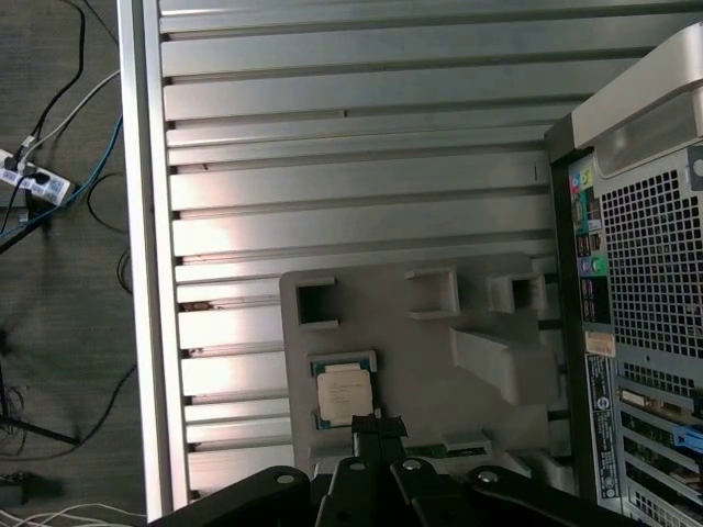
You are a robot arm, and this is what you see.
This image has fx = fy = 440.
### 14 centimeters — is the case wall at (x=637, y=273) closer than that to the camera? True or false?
false

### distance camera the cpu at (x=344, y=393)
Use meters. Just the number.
0.35

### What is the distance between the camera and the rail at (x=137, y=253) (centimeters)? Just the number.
37

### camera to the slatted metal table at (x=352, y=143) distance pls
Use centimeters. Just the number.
38

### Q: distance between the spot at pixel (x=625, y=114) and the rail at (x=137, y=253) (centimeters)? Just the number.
37

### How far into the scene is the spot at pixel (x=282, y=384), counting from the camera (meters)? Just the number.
0.37

